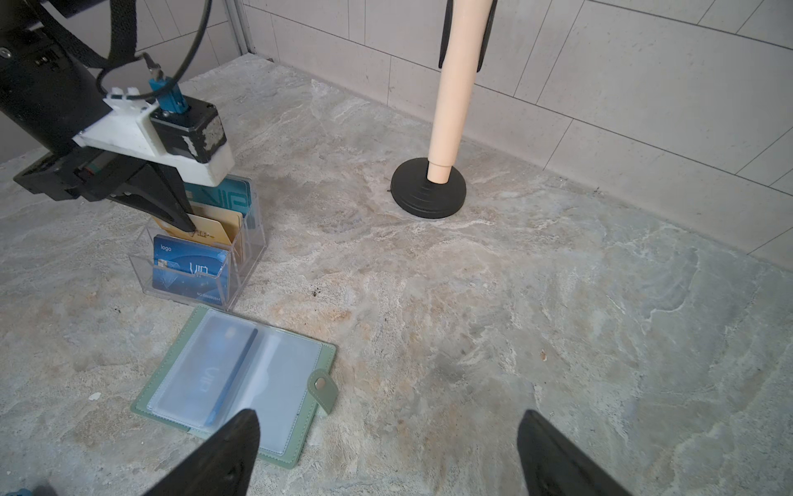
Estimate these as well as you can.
Compute the lateral displacement of the tan credit card @ (x=210, y=233) from the center of the fingertips. A rough figure will do. Write numbers in words.

Left by eighteen centimetres

The card holder @ (x=268, y=364) within 10 centimetres of the fingers' ends? (yes/no)

No

if the hand moves 50 centimetres straight ahead, does it still fall short of the tan credit card @ (x=210, y=233)
(yes/no)

No

